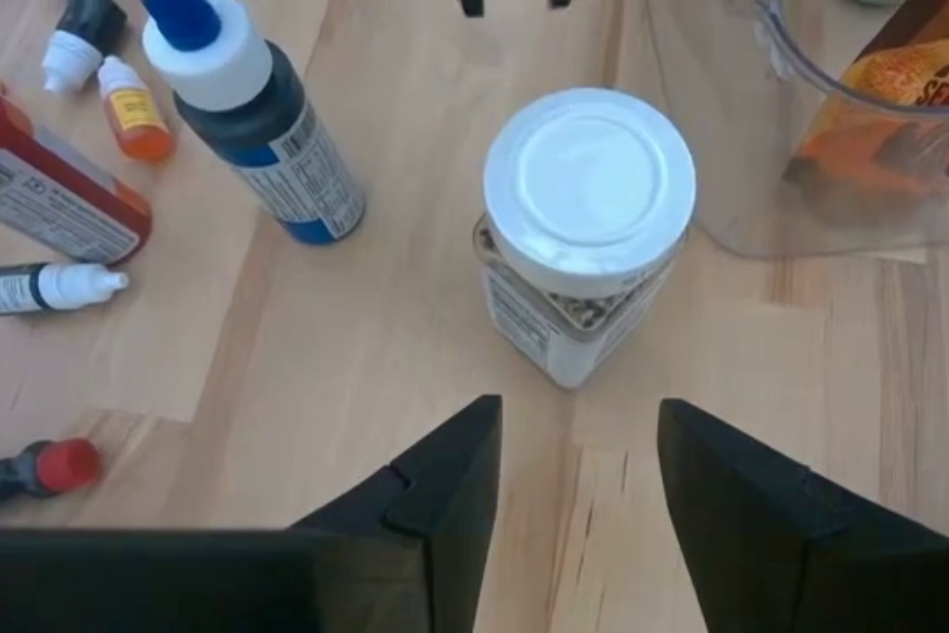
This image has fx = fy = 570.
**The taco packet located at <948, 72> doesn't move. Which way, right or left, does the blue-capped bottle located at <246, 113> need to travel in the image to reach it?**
Right.

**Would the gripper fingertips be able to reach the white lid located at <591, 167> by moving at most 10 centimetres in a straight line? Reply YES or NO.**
YES.

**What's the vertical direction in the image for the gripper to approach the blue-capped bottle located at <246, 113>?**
Up.

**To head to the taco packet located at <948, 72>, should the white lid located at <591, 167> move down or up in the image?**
Up.

